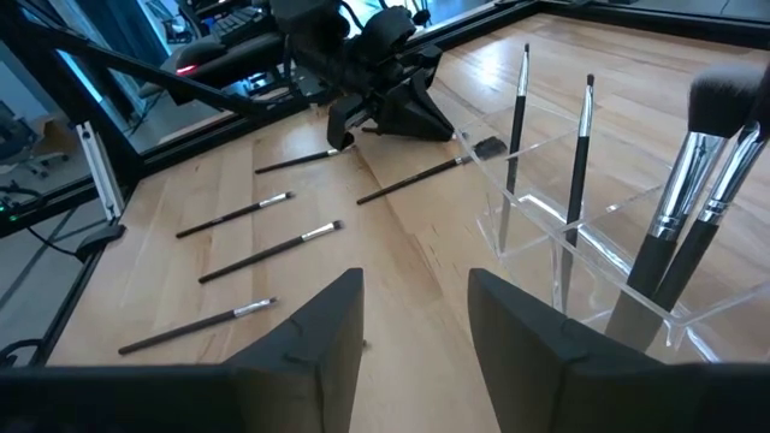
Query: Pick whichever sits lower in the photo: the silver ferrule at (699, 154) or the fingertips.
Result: The fingertips.
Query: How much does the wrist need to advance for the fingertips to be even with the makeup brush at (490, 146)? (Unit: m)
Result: 0.291 m.
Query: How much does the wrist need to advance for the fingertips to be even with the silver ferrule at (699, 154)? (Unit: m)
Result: 0.065 m.
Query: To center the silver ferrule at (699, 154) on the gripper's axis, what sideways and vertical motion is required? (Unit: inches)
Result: 4.8 in right, 1.0 in up.
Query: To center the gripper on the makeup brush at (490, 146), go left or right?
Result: Right.
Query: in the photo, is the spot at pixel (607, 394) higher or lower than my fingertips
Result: Lower.
